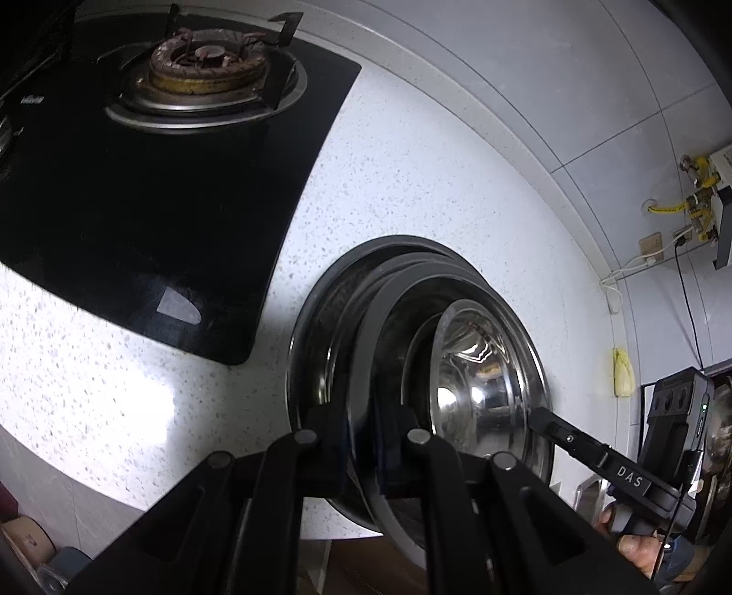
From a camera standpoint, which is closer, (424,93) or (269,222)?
(269,222)

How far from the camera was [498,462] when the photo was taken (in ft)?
0.201

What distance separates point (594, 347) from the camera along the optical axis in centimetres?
44.3

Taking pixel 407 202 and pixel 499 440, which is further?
pixel 407 202

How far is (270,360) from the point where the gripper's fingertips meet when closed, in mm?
48

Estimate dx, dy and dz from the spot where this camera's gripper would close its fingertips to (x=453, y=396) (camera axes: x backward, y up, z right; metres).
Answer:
(-0.039, -0.024, 0.059)

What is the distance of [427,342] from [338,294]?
50 millimetres

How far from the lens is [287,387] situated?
12.9cm

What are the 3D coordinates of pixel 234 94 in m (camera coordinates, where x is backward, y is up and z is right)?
(-0.155, 0.166, -0.101)

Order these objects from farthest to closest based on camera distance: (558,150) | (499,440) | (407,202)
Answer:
1. (558,150)
2. (407,202)
3. (499,440)

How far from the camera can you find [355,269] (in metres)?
0.153

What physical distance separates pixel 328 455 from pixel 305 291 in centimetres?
10.3

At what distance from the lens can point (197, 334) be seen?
11.9 cm

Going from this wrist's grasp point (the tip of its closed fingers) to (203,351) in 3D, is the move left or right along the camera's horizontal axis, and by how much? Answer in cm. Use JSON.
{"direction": "left", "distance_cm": 7.6}

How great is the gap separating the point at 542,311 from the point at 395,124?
0.291 m

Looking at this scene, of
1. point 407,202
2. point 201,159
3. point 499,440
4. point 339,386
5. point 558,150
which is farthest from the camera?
point 558,150

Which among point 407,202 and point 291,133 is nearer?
point 291,133

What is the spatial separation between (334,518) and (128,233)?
0.195 metres

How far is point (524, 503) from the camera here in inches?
1.87

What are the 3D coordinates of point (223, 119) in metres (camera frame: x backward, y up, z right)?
(-0.148, 0.134, -0.100)

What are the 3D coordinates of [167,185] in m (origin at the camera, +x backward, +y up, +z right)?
(-0.124, 0.071, -0.115)

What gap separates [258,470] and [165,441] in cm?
7.6

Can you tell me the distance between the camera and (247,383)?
12.8 cm

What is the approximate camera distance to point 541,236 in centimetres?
39.0

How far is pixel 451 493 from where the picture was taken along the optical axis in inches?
2.05

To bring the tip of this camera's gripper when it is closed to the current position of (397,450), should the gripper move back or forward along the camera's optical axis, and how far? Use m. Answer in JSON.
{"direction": "back", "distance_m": 0.058}

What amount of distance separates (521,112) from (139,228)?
0.531 m
